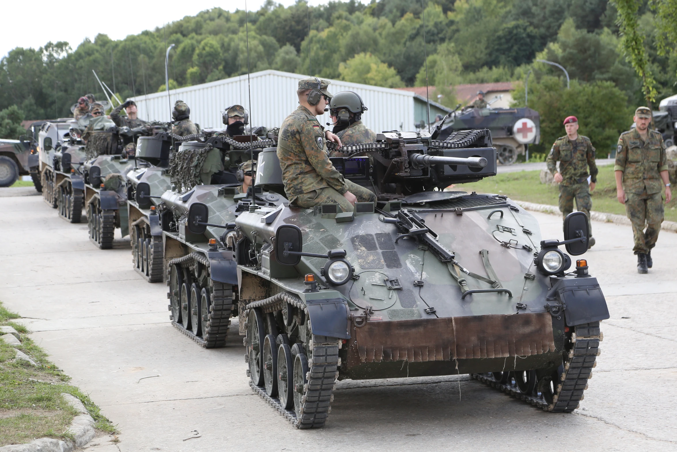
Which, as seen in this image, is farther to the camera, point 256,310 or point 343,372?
point 256,310

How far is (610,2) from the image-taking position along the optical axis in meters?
20.9

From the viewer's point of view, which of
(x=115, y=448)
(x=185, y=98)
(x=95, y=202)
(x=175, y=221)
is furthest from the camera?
(x=185, y=98)

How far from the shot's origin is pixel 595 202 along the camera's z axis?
20938mm

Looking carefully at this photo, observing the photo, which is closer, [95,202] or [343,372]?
[343,372]

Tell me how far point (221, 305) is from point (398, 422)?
3.40 m

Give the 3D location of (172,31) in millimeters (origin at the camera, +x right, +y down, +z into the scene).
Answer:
(-12996, -15224, 70438)

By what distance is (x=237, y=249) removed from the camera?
8.55 meters

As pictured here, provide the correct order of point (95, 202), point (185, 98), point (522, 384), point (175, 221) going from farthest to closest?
point (185, 98), point (95, 202), point (175, 221), point (522, 384)

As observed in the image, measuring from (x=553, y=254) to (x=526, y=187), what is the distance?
19.3 meters

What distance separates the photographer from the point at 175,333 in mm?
10719

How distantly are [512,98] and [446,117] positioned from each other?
60.9m

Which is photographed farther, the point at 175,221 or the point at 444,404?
the point at 175,221

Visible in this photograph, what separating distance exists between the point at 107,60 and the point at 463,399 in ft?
91.0

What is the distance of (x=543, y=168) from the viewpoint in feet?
91.5

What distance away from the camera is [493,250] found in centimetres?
689

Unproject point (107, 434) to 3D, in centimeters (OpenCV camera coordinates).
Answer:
(-167, 150, 649)

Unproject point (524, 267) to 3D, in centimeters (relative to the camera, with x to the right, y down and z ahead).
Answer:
(140, 31, 675)

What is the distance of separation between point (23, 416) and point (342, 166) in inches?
132

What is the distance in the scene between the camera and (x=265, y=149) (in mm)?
8297

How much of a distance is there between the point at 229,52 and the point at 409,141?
58822 millimetres

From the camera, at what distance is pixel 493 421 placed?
260 inches

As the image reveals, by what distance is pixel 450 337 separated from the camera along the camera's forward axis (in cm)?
621
